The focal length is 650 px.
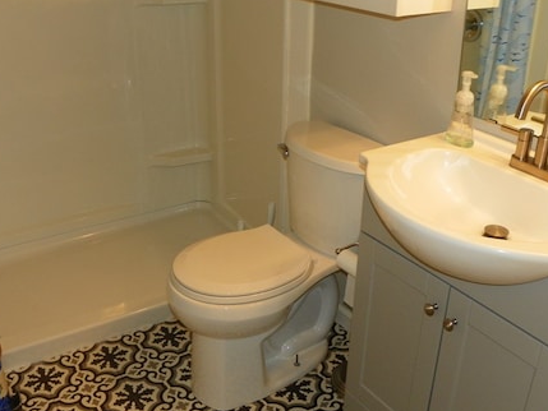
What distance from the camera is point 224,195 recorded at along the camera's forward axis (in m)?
3.05

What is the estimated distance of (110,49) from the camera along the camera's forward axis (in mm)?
2744

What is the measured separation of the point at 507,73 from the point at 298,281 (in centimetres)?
82

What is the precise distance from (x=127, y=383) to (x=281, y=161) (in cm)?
97

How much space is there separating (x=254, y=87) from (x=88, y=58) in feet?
2.40

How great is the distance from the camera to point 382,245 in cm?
164

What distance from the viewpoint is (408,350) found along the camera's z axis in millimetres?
1657

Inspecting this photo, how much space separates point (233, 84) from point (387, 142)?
93cm

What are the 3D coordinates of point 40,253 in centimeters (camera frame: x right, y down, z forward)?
(-102, 21, 284)

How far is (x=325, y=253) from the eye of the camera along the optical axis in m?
2.08

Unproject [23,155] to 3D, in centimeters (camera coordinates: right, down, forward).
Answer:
(-105, -21, 272)

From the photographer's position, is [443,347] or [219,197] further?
[219,197]

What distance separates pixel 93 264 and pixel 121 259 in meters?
0.12

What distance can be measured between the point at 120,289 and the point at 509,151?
1602 millimetres

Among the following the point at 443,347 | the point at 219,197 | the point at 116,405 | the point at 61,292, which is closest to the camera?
the point at 443,347

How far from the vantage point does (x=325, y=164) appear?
6.35ft

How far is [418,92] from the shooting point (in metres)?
1.87

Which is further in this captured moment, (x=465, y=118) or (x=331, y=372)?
(x=331, y=372)

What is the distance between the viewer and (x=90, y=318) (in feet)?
7.84

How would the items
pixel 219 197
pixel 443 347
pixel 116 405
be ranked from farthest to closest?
1. pixel 219 197
2. pixel 116 405
3. pixel 443 347

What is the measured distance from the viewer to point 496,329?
140 cm

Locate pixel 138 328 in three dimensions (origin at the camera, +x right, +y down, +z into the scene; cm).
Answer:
(-51, 46, 243)

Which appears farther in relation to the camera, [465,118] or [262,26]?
[262,26]
